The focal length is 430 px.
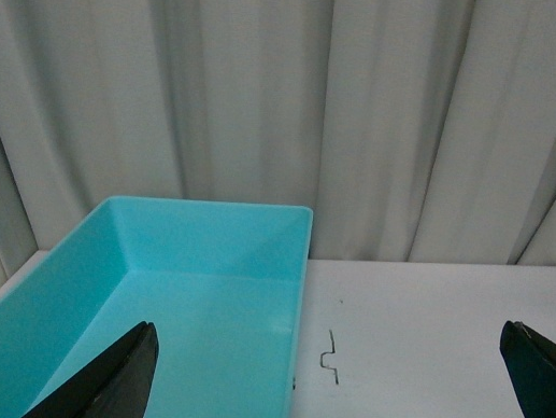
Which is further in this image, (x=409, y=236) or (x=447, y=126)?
(x=409, y=236)

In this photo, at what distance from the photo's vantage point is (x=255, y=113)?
0.47m

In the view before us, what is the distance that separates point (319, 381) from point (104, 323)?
0.789 ft

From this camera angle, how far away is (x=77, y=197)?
0.54m

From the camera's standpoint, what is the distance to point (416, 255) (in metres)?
0.56

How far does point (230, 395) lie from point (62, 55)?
0.38 metres

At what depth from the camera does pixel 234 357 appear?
418 millimetres

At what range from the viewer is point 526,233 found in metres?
0.54

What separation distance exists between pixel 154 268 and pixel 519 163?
17.60 inches

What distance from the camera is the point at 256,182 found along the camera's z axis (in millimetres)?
512

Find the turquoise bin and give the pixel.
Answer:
[215,245]

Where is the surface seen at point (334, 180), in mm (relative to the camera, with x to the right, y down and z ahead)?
(66, -33, 502)

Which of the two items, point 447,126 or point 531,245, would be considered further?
point 531,245

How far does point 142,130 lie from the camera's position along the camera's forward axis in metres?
0.48

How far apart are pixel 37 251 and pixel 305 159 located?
38.9cm

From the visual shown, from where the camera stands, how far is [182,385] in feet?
1.27

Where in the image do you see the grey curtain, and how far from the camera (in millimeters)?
[372,109], 456 millimeters

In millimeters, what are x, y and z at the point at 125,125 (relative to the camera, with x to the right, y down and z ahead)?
(-167, -91, 477)
